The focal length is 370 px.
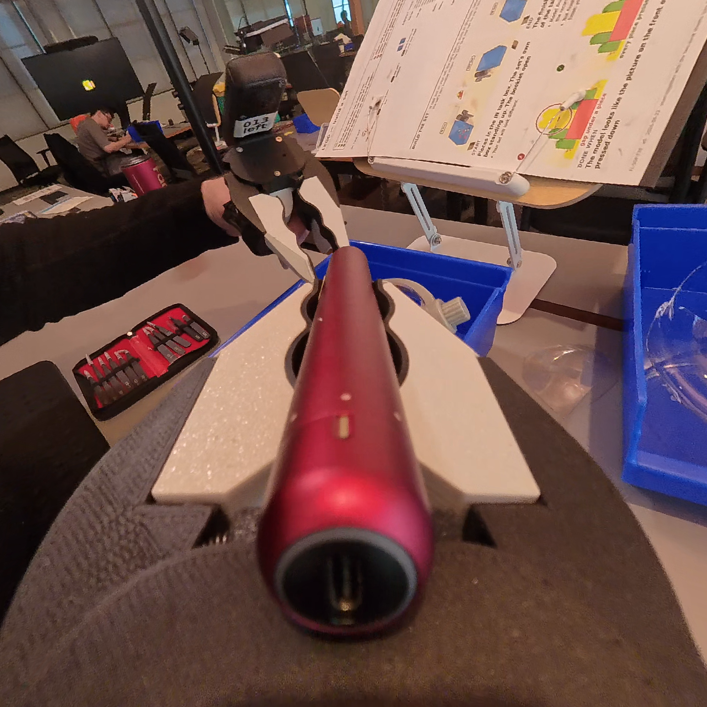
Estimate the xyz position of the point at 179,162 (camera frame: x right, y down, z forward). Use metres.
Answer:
(-1.348, -1.484, 2.675)

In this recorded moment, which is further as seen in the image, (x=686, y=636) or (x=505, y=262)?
(x=505, y=262)

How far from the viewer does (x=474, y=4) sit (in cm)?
38.2

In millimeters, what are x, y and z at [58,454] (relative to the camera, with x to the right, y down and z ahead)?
(-337, 111, 426)

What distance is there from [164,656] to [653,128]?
410 mm

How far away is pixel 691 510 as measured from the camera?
286mm

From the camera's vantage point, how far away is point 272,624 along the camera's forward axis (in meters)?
0.048

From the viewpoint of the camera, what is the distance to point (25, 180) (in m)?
4.462

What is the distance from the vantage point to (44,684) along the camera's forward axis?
0.044 metres

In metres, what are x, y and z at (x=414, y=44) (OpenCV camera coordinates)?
(0.077, -0.397, 0.435)

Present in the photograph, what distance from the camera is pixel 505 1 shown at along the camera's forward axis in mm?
359

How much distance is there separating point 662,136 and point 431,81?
253mm

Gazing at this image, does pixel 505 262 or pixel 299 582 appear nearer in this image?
pixel 299 582

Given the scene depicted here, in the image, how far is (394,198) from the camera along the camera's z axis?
2.848 meters

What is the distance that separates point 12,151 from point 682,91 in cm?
666.5

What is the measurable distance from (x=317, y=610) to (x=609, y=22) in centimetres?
47.3

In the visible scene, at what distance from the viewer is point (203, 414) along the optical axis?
3.08 inches

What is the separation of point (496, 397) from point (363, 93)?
0.563m

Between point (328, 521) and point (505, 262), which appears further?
point (505, 262)

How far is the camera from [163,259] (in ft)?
1.321

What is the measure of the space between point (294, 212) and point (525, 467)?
0.340 meters
